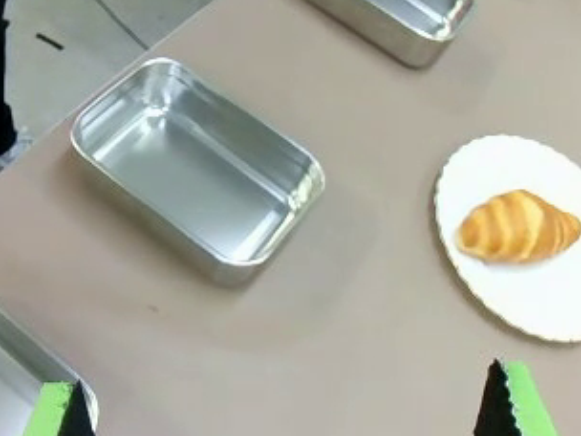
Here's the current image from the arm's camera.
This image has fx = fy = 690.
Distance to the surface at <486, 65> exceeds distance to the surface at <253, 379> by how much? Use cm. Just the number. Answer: 26.3
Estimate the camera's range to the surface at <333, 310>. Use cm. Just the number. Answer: 55.5
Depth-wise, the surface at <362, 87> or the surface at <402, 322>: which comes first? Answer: surface at <402, 322>
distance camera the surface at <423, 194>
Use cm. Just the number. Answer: 64.4
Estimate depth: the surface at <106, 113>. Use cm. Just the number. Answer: 53.9
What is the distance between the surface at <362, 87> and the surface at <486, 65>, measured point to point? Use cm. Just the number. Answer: 17.7
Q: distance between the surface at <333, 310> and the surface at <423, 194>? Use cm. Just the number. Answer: 15.9
